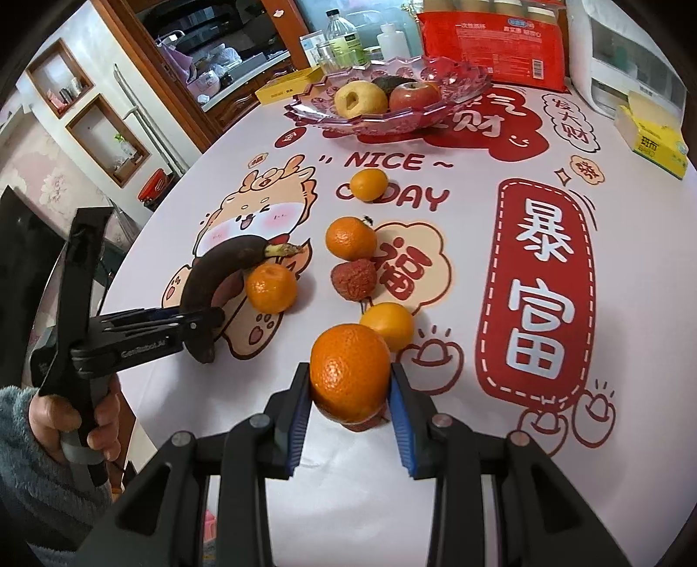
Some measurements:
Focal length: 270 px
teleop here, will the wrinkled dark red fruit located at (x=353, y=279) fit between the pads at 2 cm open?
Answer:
No.
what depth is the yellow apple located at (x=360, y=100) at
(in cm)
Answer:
26.8 cm.
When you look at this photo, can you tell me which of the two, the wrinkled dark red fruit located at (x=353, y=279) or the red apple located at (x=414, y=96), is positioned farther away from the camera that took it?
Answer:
The red apple.
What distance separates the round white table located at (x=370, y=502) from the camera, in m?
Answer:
0.133 m.
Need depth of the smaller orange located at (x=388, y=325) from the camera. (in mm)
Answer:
157 mm.
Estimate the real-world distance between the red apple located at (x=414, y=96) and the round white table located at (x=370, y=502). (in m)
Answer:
0.370 m.
